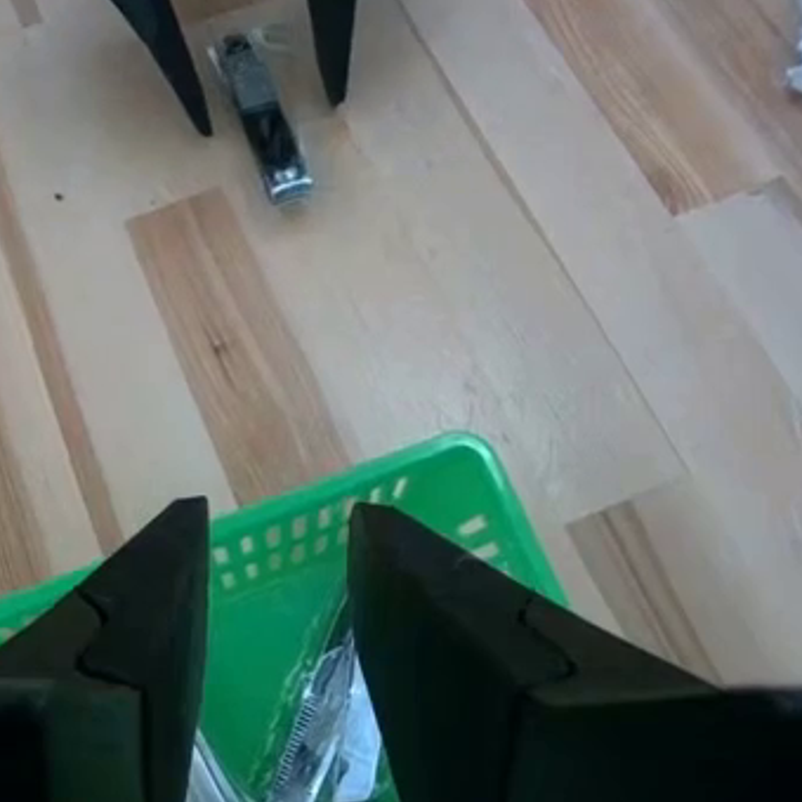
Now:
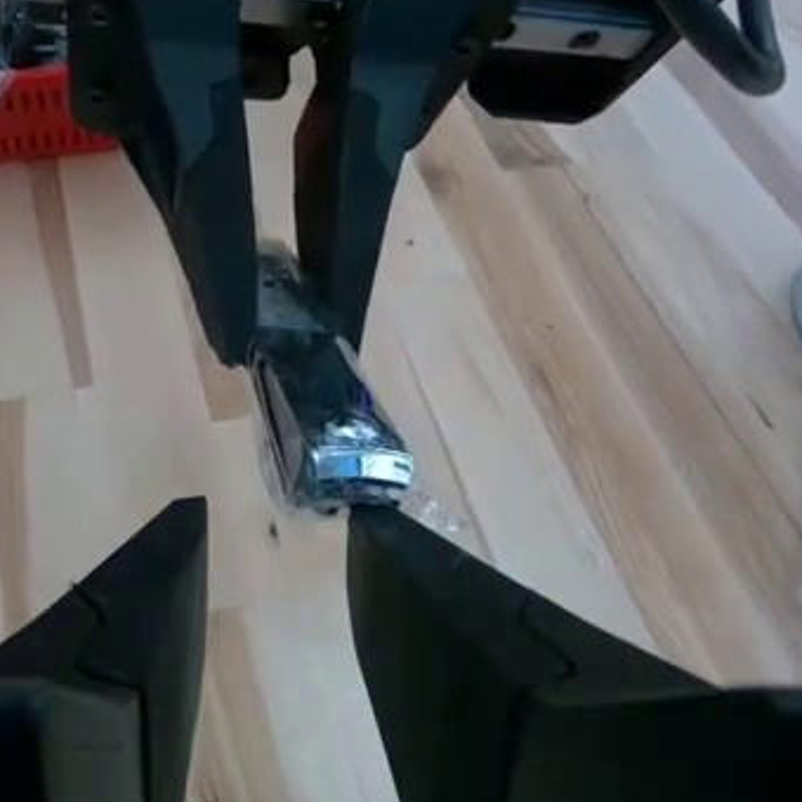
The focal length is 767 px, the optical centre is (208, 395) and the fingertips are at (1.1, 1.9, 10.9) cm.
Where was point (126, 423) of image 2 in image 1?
[80, 47]
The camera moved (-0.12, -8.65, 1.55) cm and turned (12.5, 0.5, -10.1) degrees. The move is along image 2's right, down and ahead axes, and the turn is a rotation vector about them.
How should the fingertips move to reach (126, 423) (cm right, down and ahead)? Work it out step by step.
Match in image 1: (80, 47)
Lens distortion: small
Corrected for the turn = (80, 47) rotated by (-12.5, -0.5, 10.1) degrees = (127, 216)
Shift in y = 216 − 423 = -207 px
Pixels from centre = 216 − 395 = -179 px
Depth = (focal length × move down − pixels from centre × move ahead) / shift = (767 × (-8.65) − (-179) × 1.55) / (-207) = (-6634.55 − (-277.45)) / (-207) = -6357.1 / (-207) = 30.7 cm
Right of the camera = (x − centre x) × depth / focal length = (126 − 208) × 30.7 / 767 = -3.3 cm
Down from the camera = (y − centre y) × depth / focal length = (423 − 395) × 30.7 / 767 = 1.1 cm
From the fingertips = (right, down, depth) − fingertips = (-3.3, 1.1, 30.7) − (1.1, 1.9, 10.9) = (-4.4, -0.8, 19.8) cm
Between the fingers? no
